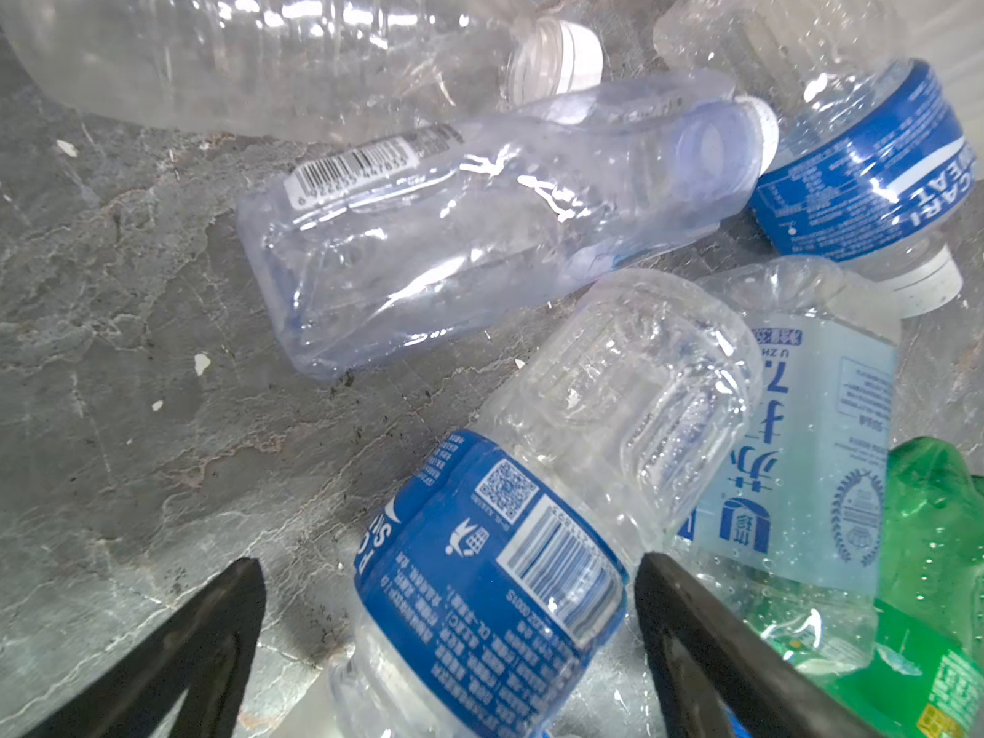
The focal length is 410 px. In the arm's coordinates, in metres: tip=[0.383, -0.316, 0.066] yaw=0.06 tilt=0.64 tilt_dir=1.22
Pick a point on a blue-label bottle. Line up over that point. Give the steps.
Blue-label bottle: at (566, 448)
Spot straight below the gripper: (449, 587)
Gap right in the image ≈ 0.032 m
Gap up in the image ≈ 0.028 m
Image right, in the arm's axes = (cos(yaw), sin(yaw)) = (cos(0.06), sin(0.06)) = (0.998, 0.060)
Image up, in the arm's axes = (-sin(yaw), cos(yaw)) = (-0.060, 0.998)
Move = gap right × image right + gap up × image up = 0.032 × (0.998, 0.060) + 0.028 × (-0.060, 0.998) = (0.030, 0.030) m
Goal = tip + move = (0.383, -0.316) + (0.030, 0.030) = (0.413, -0.286) m
Distance to move = √(0.030² + 0.030²) = 0.042 m
Lined up before the move (within 0.02 m)? 0.042 ≥ 0.02, so no
